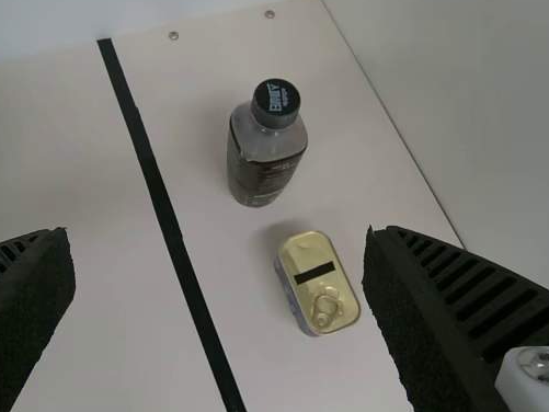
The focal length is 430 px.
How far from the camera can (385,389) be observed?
1.436 feet

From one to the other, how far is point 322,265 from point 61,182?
30.0cm

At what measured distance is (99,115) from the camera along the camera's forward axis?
0.51 metres

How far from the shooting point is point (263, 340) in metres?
0.44

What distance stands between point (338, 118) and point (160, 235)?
266 millimetres

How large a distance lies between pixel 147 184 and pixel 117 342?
17.3cm

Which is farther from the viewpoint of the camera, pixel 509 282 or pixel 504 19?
pixel 504 19

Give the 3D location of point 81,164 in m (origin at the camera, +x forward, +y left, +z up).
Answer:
(0.479, 0.220, 0.047)

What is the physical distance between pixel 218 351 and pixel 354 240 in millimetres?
193

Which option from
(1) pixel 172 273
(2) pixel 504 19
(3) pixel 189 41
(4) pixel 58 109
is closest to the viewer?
(2) pixel 504 19

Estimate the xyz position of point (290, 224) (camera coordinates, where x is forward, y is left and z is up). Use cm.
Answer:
(49.1, -1.8, -2.1)

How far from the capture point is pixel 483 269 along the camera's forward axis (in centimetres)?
9.0

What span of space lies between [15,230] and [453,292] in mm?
469

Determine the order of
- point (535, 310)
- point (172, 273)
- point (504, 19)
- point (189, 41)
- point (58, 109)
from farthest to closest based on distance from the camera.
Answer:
point (189, 41) → point (58, 109) → point (172, 273) → point (504, 19) → point (535, 310)

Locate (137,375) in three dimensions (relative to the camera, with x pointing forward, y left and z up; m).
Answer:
(0.405, 0.132, -0.163)

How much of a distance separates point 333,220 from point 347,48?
0.26 m

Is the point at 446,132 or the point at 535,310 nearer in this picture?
the point at 535,310

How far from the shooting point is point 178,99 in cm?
53.1

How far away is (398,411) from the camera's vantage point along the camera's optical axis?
431 millimetres

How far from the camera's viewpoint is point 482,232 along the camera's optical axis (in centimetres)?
48.1

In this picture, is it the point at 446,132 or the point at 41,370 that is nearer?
the point at 41,370

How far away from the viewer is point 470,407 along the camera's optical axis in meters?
0.06

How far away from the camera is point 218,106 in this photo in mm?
536
